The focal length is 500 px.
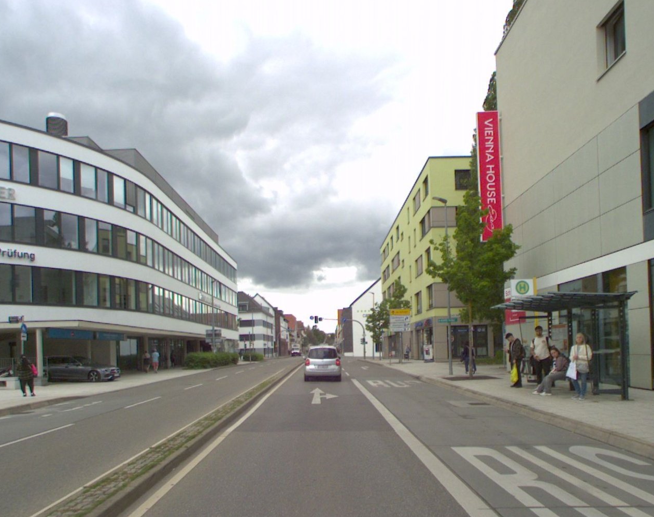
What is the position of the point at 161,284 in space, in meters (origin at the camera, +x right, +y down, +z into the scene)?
(-14.07, 2.31, 42.64)

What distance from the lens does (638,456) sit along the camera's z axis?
21.3ft

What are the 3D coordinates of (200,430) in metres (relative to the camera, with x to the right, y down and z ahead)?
(-2.11, 2.83, 8.00)

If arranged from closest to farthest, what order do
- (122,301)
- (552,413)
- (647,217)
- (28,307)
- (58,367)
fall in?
(552,413) → (647,217) → (58,367) → (28,307) → (122,301)

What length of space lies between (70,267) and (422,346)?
28.5 meters

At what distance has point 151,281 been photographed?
4038cm

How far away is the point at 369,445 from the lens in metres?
7.36

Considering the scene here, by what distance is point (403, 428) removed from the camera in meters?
8.90

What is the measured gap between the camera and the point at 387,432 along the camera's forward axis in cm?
850

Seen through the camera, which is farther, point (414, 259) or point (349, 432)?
point (414, 259)

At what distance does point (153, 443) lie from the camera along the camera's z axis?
767cm

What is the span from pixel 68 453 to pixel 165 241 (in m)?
38.8

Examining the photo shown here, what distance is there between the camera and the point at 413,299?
157ft

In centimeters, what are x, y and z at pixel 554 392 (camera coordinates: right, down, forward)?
(600, 350, 1293)

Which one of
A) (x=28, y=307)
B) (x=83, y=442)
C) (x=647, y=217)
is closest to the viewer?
(x=83, y=442)

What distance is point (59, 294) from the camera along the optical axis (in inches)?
1413

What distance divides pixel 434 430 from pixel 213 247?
57.7m

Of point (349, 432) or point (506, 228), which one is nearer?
point (349, 432)

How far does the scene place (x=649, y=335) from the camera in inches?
517

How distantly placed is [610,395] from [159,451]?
1074 cm

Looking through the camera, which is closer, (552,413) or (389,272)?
(552,413)

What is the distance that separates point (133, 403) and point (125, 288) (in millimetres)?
28142

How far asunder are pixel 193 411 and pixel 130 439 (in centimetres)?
382
